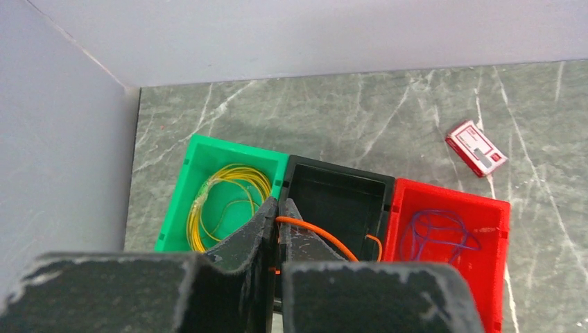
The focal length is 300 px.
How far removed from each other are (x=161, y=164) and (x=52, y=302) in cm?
44.3

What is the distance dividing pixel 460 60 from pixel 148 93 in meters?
0.470

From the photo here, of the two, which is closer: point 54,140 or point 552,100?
point 54,140

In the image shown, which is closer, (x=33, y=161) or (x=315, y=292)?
(x=315, y=292)

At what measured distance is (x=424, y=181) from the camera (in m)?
0.400

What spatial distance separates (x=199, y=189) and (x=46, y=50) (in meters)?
0.236

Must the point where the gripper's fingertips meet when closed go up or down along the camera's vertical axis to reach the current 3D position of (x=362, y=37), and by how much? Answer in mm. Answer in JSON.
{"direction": "up", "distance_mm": 184}

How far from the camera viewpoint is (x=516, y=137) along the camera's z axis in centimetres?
40.2

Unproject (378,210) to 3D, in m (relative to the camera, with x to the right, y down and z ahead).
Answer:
(0.096, 0.047, 0.334)

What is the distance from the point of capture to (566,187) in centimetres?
38.1

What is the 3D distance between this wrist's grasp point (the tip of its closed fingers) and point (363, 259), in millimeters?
257

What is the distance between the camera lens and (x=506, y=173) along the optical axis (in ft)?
1.288

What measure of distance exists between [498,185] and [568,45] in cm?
20.8

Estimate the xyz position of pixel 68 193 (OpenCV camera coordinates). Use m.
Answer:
(-0.273, 0.031, 0.361)

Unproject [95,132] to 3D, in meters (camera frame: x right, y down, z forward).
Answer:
(-0.275, -0.049, 0.413)

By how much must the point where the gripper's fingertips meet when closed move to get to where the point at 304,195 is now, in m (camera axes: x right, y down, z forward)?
(0.021, 0.020, 0.257)

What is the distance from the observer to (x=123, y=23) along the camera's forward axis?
355 millimetres

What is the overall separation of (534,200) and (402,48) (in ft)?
0.855

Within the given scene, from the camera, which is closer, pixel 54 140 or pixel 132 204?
pixel 54 140

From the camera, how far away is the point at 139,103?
1.552 ft

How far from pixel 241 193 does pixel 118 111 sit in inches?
9.58

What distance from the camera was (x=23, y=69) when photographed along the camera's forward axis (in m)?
0.315

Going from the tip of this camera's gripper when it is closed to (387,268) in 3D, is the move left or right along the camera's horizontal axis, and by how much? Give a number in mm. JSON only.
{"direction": "right", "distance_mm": 17}

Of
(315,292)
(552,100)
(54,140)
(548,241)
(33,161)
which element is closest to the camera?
(315,292)

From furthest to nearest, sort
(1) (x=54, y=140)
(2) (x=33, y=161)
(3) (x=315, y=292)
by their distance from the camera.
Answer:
(1) (x=54, y=140) > (2) (x=33, y=161) > (3) (x=315, y=292)

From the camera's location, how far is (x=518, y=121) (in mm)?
407

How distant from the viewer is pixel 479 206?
1.042ft
